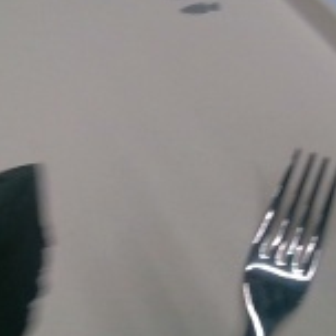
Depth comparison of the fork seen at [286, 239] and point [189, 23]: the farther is point [189, 23].
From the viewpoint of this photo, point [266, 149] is 20.9 centimeters away.
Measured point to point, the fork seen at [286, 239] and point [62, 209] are 9.1 centimeters apart.
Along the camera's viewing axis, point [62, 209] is 19.9 centimeters out.
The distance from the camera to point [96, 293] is 18.2 centimeters.
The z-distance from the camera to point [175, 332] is 17.4 centimeters.
